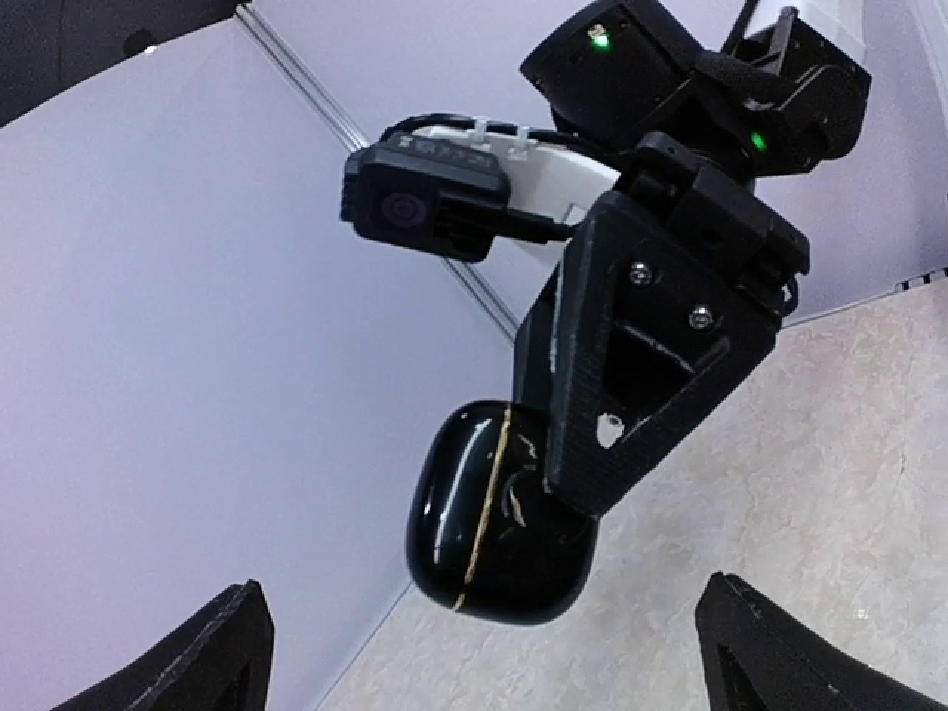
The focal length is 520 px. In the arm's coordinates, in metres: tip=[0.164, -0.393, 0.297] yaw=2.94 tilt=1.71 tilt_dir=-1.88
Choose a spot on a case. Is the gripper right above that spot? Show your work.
Case: pixel (496, 511)
Spot straight below the gripper: below the image
Error right in the image ~ 0.008 m
Error up in the image ~ 0.027 m
Image right, in the arm's axes = (cos(yaw), sin(yaw)) = (cos(2.94), sin(2.94)) = (-0.980, 0.200)
Image up, in the arm's axes = (-sin(yaw), cos(yaw)) = (-0.200, -0.980)
Move = error right * image right + error up * image up = 0.008 * (-0.980, 0.200) + 0.027 * (-0.200, -0.980) = (-0.013, -0.025) m
New position = tip + move = (0.164, -0.393) + (-0.013, -0.025) = (0.151, -0.418) m
Distance to move = sqrt((-0.013)**2 + (-0.025)**2) = 0.028 m
Lined up (within 0.02 m)? 0.028 >= 0.02, so no
